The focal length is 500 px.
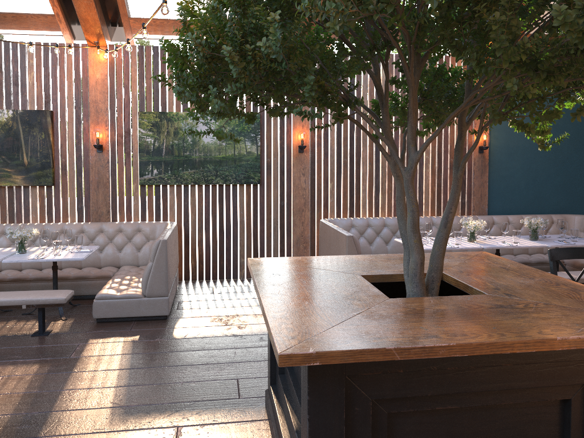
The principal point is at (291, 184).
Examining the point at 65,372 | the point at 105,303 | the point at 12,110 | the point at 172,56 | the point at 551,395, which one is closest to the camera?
the point at 551,395

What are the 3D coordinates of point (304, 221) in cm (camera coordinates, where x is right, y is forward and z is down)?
(18, 725, 53)

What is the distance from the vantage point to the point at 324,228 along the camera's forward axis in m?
6.65

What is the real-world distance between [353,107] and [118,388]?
2730 millimetres

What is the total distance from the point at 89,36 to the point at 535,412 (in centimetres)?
640

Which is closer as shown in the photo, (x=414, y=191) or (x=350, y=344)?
(x=350, y=344)

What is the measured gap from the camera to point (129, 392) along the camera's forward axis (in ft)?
12.0

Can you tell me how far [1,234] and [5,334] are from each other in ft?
6.64

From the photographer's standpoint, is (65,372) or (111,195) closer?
(65,372)

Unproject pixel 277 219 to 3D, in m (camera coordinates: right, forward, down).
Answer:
(-0.21, 7.20, 0.50)

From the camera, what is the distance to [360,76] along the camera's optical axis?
7282 mm

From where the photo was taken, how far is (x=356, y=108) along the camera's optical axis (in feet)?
8.55

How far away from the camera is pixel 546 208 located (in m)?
7.86

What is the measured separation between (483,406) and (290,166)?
524 centimetres

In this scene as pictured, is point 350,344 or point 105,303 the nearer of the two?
point 350,344

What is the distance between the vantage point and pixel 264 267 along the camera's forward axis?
3215mm

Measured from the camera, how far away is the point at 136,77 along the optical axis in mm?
6821

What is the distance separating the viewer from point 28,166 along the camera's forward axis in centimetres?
660

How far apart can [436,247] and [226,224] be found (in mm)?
4676

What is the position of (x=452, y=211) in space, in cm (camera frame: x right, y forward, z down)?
(87, 274, 14)

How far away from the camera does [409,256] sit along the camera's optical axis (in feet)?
9.18

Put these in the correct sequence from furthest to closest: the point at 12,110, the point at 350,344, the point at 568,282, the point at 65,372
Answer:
the point at 12,110
the point at 65,372
the point at 568,282
the point at 350,344

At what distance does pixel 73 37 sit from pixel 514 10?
20.6ft
